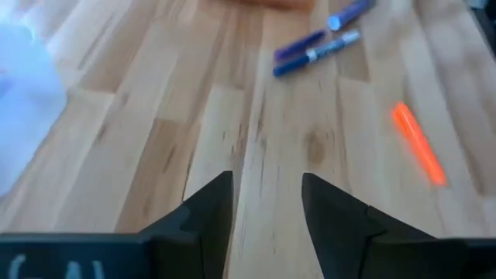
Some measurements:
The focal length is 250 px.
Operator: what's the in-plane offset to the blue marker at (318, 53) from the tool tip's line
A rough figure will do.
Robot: The offset is 7 cm right and 5 cm up.
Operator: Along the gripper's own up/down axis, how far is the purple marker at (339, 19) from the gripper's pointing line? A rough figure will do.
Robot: I'd say 9 cm up.
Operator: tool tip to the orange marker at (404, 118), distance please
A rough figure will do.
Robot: I estimate 21 cm.
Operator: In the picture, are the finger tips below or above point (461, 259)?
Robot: In the picture, the finger tips are above point (461, 259).
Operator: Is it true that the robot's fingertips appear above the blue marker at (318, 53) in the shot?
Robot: No.
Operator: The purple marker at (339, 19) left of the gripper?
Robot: no
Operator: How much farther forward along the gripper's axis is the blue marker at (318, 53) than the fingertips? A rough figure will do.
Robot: Approximately 21 cm.
